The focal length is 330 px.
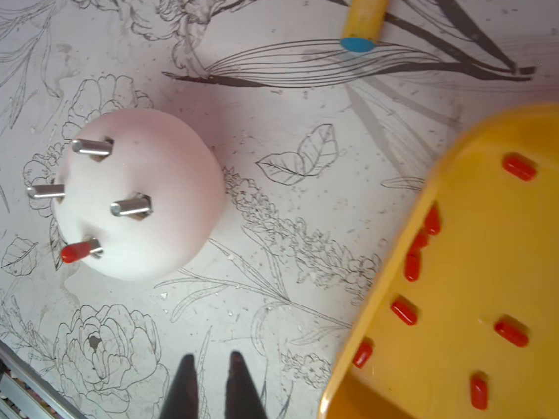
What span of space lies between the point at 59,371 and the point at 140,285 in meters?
0.138

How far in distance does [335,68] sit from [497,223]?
0.152 metres

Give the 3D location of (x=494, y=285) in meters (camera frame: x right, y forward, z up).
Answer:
(0.143, 0.272, -0.047)

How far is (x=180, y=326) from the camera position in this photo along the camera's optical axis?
0.304m

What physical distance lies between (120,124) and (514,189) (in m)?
0.266

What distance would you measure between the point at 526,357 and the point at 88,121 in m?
0.392

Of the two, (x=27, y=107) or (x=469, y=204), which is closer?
(x=469, y=204)

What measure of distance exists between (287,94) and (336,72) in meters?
0.040

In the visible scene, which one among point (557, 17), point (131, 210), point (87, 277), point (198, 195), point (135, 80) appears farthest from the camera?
point (87, 277)

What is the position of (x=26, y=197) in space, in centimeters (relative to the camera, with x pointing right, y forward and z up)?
(-27.2, 31.2, 1.1)

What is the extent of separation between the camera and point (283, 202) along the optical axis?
28.4cm

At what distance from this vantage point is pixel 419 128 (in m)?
0.270

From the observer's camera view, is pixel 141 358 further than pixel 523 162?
Yes

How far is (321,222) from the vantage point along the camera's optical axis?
28.3 centimetres

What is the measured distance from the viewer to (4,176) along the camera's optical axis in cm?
31.3

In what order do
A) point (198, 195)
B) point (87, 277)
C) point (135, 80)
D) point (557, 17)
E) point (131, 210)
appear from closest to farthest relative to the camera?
point (131, 210) → point (198, 195) → point (557, 17) → point (135, 80) → point (87, 277)

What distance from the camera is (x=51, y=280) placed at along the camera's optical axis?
317 millimetres

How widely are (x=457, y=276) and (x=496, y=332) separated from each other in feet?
0.138

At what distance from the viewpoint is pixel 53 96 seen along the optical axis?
0.978 ft

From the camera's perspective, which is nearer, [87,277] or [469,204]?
[469,204]

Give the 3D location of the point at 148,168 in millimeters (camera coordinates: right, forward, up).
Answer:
(-77, 183, 23)

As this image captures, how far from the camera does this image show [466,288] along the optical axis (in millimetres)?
274

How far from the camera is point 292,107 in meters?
0.277
